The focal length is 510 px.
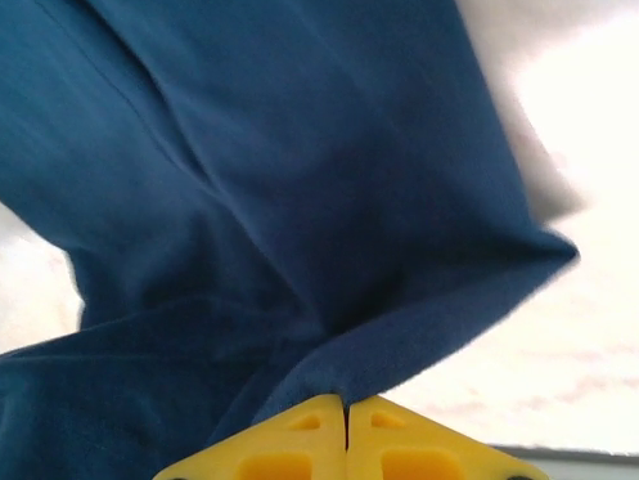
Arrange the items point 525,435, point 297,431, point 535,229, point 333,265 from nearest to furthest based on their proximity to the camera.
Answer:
point 297,431 < point 535,229 < point 333,265 < point 525,435

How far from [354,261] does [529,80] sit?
73 mm

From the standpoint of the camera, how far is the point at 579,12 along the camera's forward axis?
97 mm

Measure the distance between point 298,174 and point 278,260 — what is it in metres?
0.03

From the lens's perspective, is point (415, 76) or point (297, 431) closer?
point (297, 431)

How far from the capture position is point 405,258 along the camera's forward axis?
15.0cm

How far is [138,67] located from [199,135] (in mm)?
27

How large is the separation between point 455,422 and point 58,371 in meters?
0.16

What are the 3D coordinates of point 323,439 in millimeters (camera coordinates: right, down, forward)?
(1, 29, 73)

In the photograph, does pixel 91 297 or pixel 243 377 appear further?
pixel 91 297

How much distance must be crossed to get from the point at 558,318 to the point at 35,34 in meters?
0.18

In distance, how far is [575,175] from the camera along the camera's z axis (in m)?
0.12

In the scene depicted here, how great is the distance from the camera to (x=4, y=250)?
27.6cm

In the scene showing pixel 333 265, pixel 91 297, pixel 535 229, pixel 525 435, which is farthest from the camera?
pixel 91 297

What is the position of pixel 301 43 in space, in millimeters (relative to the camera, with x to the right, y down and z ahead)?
(-4, -48, 122)

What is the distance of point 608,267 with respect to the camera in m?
0.13

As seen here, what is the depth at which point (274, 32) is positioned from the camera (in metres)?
0.12

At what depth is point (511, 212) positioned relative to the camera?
125 millimetres

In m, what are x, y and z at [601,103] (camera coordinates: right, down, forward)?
(0.061, -0.030, 0.106)

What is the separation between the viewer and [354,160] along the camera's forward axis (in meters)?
0.14

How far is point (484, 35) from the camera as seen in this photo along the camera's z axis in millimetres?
107

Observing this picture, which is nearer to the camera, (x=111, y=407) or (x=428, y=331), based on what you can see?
(x=428, y=331)

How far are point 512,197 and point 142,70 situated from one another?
4.31 inches
